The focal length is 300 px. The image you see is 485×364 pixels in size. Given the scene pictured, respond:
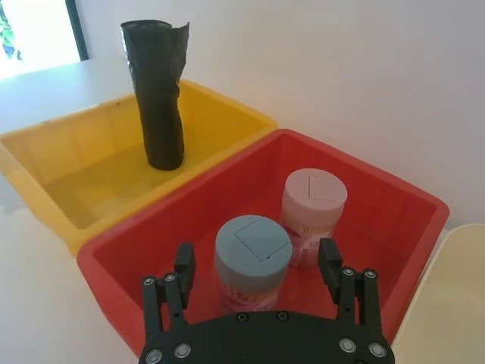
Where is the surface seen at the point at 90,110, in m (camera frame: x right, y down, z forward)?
(-0.169, -0.079, 0.324)

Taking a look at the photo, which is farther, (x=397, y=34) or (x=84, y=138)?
(x=84, y=138)

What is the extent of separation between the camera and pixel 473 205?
0.923ft

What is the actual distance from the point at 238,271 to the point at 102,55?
2.146 ft

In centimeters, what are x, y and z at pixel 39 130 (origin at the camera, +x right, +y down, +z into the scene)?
(-20.5, -5.2, 29.5)

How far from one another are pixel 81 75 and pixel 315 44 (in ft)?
1.436

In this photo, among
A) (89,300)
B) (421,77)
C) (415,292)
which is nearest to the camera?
(415,292)

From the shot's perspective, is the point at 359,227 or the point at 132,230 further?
the point at 359,227

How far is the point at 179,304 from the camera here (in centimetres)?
13.4

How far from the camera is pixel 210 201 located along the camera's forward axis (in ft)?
0.881

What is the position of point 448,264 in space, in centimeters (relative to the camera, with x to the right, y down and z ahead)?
(16.7, 6.7, 24.2)

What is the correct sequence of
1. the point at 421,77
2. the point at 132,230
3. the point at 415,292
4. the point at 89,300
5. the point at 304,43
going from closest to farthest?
the point at 415,292 → the point at 132,230 → the point at 89,300 → the point at 421,77 → the point at 304,43

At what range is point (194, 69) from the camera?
458mm

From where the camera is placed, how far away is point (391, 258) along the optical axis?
0.273m

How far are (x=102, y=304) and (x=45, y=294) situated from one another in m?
0.109

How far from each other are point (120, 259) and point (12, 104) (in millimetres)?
402

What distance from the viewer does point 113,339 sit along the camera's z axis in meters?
0.216

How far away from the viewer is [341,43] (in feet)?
0.980

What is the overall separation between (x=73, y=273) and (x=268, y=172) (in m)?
0.208

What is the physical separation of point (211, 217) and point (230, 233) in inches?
3.67

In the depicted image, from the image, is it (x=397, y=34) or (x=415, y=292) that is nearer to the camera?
(x=415, y=292)

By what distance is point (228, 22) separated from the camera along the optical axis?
1.237 feet

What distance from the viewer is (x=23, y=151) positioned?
0.292 m
